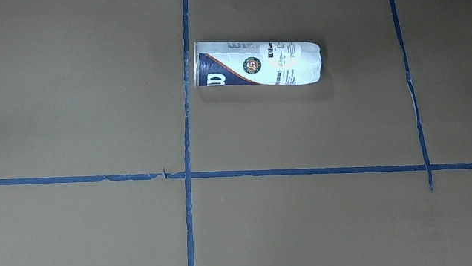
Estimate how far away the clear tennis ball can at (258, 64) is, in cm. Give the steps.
Physical size: about 21.5 cm
Edges: (194, 64), (322, 64)
Apparent size = 322 - 194 = 128 px
Focal length: about 510 px
Distance = focal length * physical size / apparent size = 510 * 21.5 / 128 = 85.7 cm
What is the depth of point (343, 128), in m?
0.88
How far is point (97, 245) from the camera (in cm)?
78.1
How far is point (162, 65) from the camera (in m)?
0.92
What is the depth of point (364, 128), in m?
0.88
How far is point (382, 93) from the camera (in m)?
0.91
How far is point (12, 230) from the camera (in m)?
0.78
